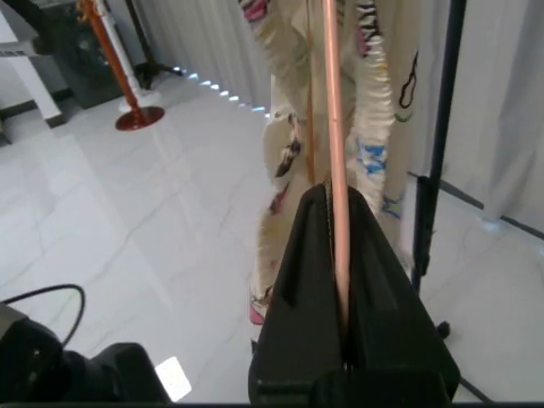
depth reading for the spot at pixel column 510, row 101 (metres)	1.24
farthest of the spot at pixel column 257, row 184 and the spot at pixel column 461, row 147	spot at pixel column 257, row 184
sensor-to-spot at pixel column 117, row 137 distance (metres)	2.81
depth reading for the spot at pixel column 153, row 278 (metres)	1.66
